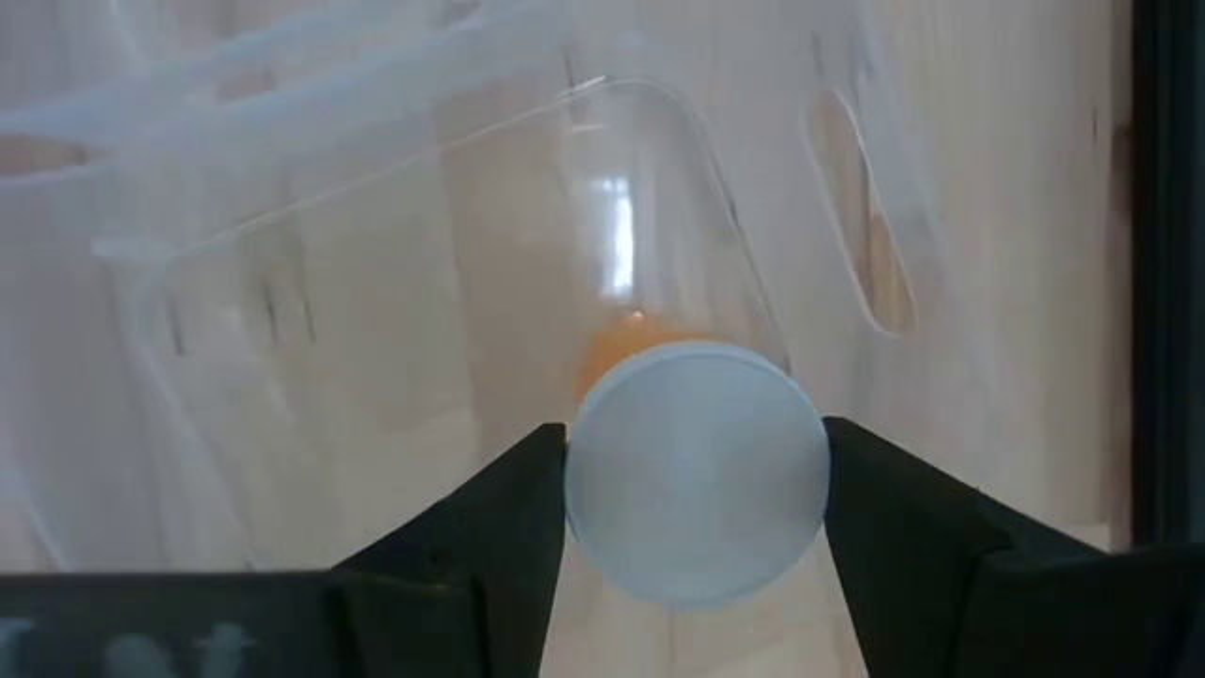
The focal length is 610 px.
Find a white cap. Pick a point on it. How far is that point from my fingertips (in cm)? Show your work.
Where the fingertips would meet: pixel (664, 446), depth ≈ 10.9 cm
White cap: pixel (697, 468), depth ≈ 9.9 cm
Ahead = object depth − fingertip depth = 9.9 − 10.9 = -1.0 cm
Right of the fingertips ≈ 0.4 cm
Down from the fingertips ≈ 0.2 cm
Straight-line distance = √(ahead² + right² + down²) = √((-1.0)² + 0.4² + 0.2²) = 1.1 cm
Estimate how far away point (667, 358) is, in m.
0.10
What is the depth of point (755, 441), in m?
0.10
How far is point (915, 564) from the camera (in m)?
0.06
